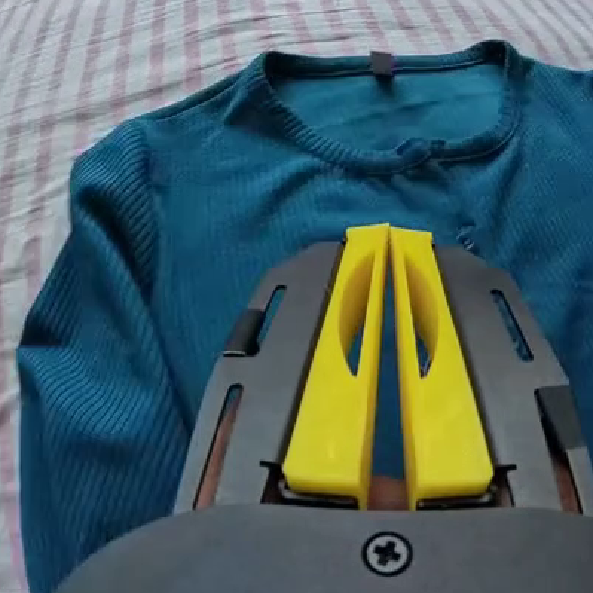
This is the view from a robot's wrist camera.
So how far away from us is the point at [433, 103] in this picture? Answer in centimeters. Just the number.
39.0
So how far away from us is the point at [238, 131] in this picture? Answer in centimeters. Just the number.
39.4
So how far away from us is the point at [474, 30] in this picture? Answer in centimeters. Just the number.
44.7
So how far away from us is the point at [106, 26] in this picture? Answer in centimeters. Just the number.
47.4
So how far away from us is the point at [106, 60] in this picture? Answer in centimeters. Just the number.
45.2
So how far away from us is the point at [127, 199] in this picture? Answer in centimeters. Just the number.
33.1
